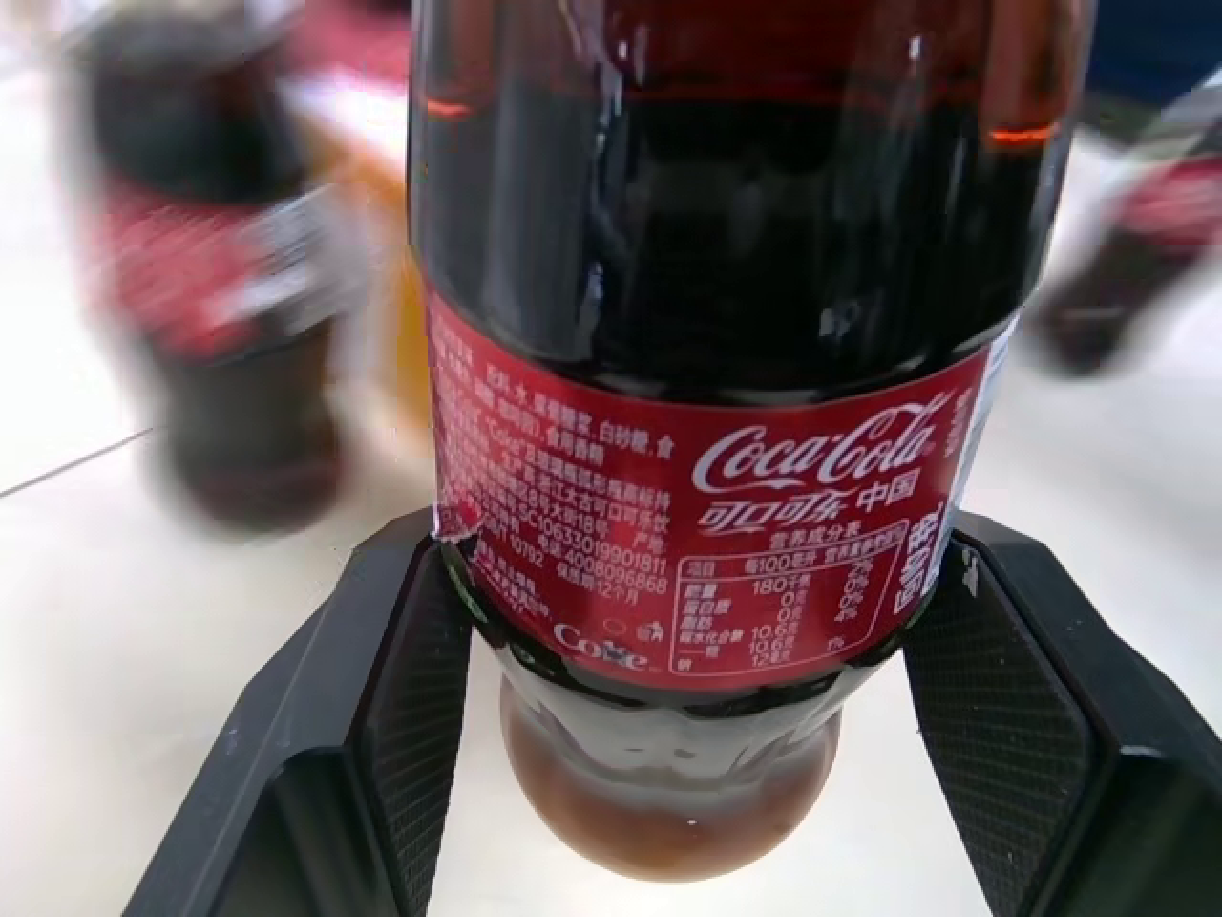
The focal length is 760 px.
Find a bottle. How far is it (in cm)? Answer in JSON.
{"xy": [226, 287], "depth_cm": 16.6}
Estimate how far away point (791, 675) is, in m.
0.067
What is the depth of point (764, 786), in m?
0.088
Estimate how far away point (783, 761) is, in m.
0.085
